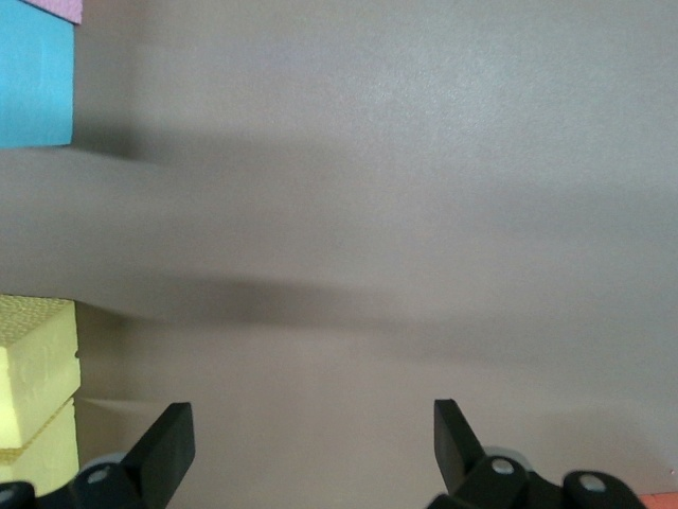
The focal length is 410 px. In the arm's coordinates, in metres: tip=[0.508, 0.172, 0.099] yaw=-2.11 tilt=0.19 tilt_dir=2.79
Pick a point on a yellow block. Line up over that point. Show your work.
Yellow block: at (38, 336)
Going straight down, the gripper lands at: (316, 300)
Offset right in the image ~ -0.152 m
Offset up in the image ~ 0.000 m
Image right, in the arm's axes = (cos(yaw), sin(yaw)) = (cos(-2.11), sin(-2.11)) = (-0.513, -0.858)
Image up, in the arm's axes = (-sin(yaw), cos(yaw)) = (0.858, -0.513)
Move = offset right * image right + offset up * image up = -0.152 * (-0.513, -0.858) + 0.000 * (0.858, -0.513) = (0.078, 0.130) m
Goal = tip + move = (0.508, 0.172) + (0.078, 0.130) = (0.586, 0.302) m
Length of the move = sqrt(0.078**2 + 0.130**2) = 0.152 m
Lined up before moving (within 0.02 m)? 0.152 >= 0.02, so no
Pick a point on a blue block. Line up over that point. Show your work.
Blue block: at (36, 39)
Going straight down, the gripper lands at: (316, 300)
Offset right in the image ~ -0.122 m
Offset up in the image ~ 0.146 m
Image right, in the arm's axes = (cos(yaw), sin(yaw)) = (cos(-2.11), sin(-2.11)) = (-0.513, -0.858)
Image up, in the arm's axes = (-sin(yaw), cos(yaw)) = (0.858, -0.513)
Move = offset right * image right + offset up * image up = -0.122 * (-0.513, -0.858) + 0.146 * (0.858, -0.513) = (0.188, 0.030) m
Goal = tip + move = (0.508, 0.172) + (0.188, 0.030) = (0.696, 0.202) m
Length of the move = sqrt(0.188**2 + 0.030**2) = 0.190 m
Lined up before moving (within 0.02 m)? 0.190 >= 0.02, so no
